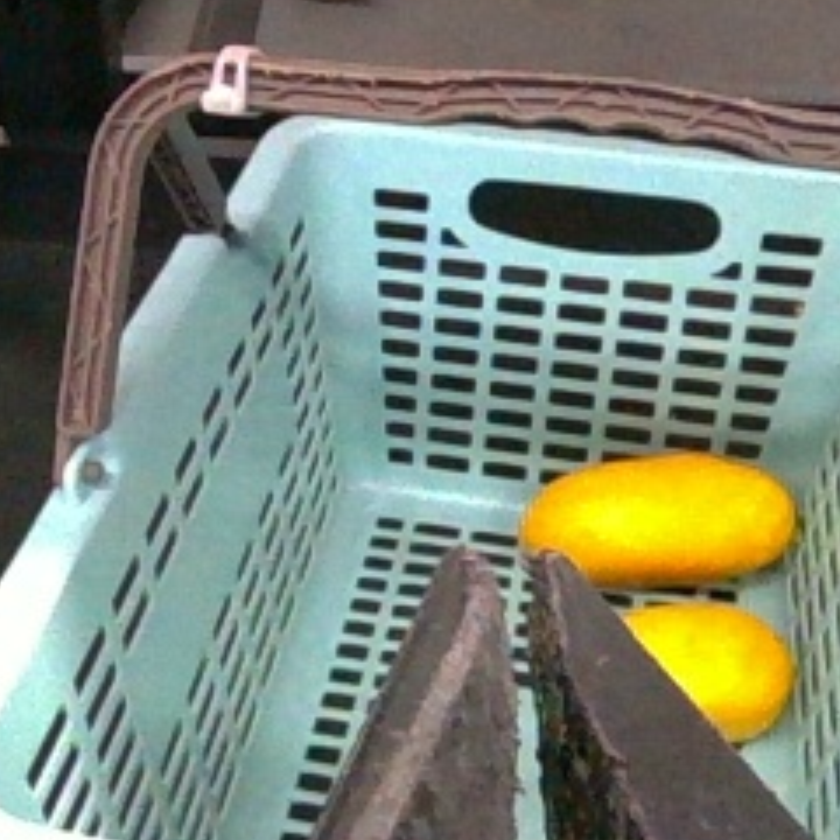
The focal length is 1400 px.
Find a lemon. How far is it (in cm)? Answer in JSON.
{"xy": [712, 666], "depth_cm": 53.9}
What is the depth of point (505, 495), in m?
0.672
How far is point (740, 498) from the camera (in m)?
0.601
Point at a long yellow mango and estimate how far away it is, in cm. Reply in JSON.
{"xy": [652, 523], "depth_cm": 59.8}
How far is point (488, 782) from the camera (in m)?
0.084
